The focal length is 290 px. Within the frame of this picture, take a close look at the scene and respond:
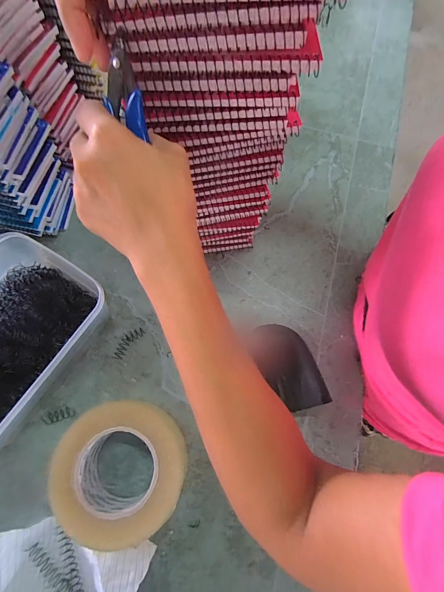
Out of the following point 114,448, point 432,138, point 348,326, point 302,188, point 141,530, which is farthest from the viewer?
point 432,138

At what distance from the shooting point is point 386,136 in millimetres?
510

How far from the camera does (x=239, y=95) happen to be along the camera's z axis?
0.715ft

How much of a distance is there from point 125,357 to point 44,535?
20.4 cm

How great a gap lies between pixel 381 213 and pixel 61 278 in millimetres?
476

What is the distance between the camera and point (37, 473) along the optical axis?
1.109ft

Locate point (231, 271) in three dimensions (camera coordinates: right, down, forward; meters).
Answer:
(0.013, -0.034, 0.415)

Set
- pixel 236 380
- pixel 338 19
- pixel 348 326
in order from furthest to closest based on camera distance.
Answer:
pixel 338 19 → pixel 348 326 → pixel 236 380

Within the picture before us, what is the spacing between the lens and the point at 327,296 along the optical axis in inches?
16.01

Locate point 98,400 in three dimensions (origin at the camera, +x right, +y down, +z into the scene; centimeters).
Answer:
(-15.3, 12.9, 36.1)

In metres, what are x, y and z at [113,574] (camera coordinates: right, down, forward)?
(-0.106, 0.272, 0.285)

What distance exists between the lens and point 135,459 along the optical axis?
1.129ft

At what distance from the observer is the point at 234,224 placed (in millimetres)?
382

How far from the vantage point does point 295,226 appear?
1.451 feet

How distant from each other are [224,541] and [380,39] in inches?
34.59

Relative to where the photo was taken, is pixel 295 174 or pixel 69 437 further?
pixel 295 174

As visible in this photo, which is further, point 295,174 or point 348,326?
point 295,174

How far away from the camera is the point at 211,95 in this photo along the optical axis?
0.218m

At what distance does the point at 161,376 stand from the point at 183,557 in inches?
7.50

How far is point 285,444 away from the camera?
187 millimetres

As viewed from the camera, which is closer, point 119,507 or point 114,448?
point 119,507

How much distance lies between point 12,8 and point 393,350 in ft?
1.632

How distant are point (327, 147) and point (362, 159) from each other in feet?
0.198
